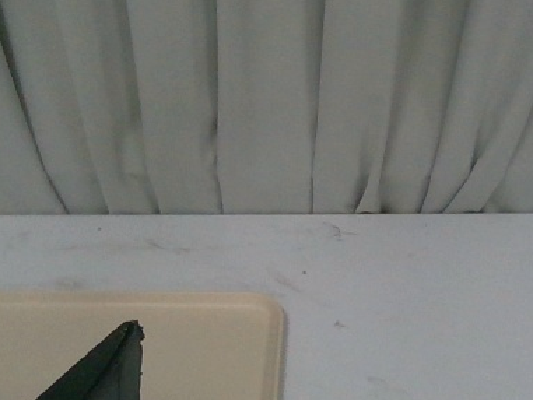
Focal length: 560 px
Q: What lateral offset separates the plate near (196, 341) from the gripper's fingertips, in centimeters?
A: It comes to 9 cm to the left.
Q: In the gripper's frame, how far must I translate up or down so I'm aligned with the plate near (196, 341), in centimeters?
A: The gripper should go 26 cm down.
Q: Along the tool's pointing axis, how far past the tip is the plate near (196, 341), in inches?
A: 10 in.
